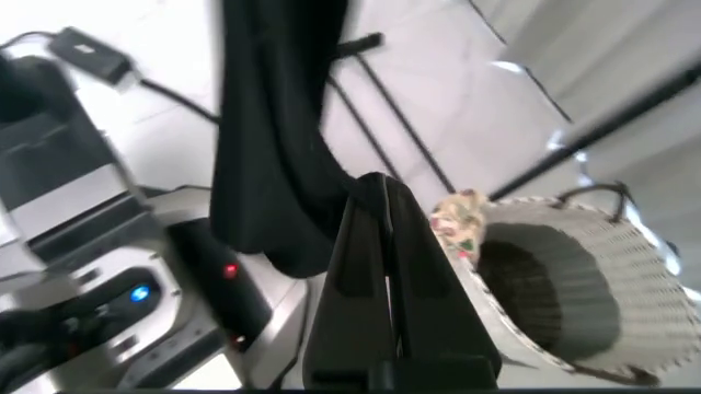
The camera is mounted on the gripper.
**Question:** From where this photo was taken, how far away is the point at (627, 42)?
**Answer:** around 1094 mm

**Question:** depth check: the point at (213, 66) vs the point at (152, 215), which is farther
**Answer:** the point at (213, 66)

**Question:** Guess how far the point at (634, 282) is from the lens.
**Answer:** around 776 mm

**Question:** Estimate depth: the point at (276, 372).
**Answer:** around 703 mm

**Question:** Based on this photo, what's the distance between the point at (634, 282) and the point at (213, 66)?
**Answer:** around 1302 mm

**Question:** Under 930 mm from the camera, the point at (126, 366)? (yes/no)
**Answer:** yes

